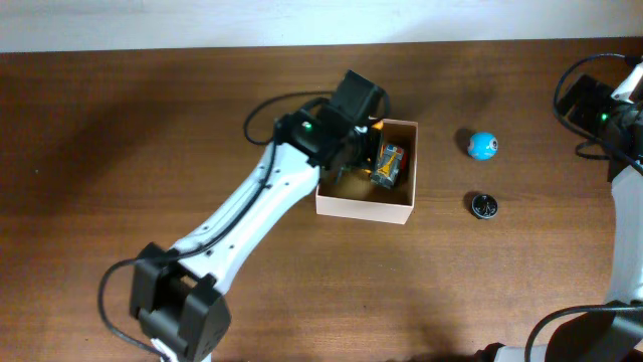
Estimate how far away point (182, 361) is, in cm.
47.9
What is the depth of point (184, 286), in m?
0.502
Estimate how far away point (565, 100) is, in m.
0.698
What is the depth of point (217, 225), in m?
0.464
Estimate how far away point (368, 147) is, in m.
0.697
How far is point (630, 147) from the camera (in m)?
0.526
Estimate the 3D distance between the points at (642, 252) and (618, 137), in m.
0.156
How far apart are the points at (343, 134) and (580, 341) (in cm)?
32.3
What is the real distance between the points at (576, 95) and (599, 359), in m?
0.416
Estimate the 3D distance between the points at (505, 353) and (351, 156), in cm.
36.2
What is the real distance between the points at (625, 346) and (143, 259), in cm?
45.0
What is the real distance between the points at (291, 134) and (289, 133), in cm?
0.3
